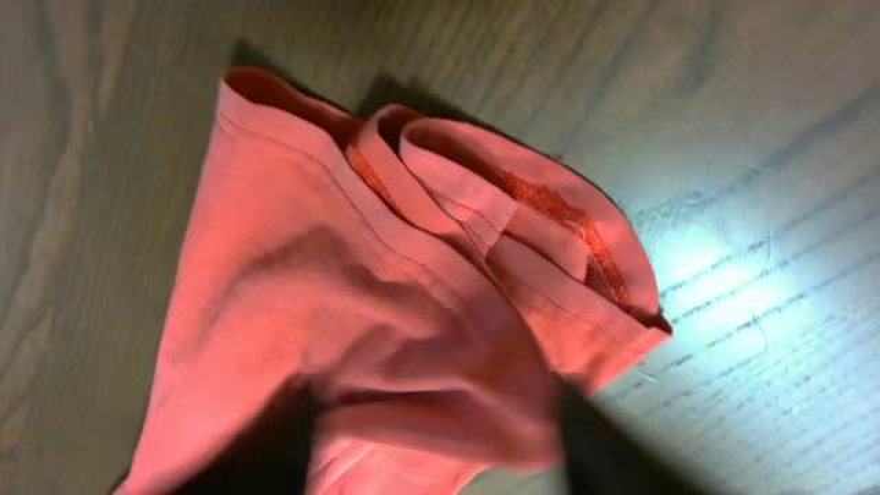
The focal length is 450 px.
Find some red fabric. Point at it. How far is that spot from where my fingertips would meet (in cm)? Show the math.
Where the fingertips would meet: at (435, 409), depth: about 9.5 cm
Red fabric: at (414, 270), depth: about 16.3 cm
Forward = object depth - fingertip depth = 16.3 - 9.5 = 6.8 cm
Right of the fingertips: about -0.8 cm
Down from the fingertips: about -2.6 cm
Straight-line distance = sqrt(forward^2 + right^2 + down^2) = sqrt(6.8^2 + (-0.8)^2 + (-2.6)^2) = 7.3 cm
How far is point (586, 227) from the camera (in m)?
0.162
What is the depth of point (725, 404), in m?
0.191
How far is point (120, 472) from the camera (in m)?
0.326
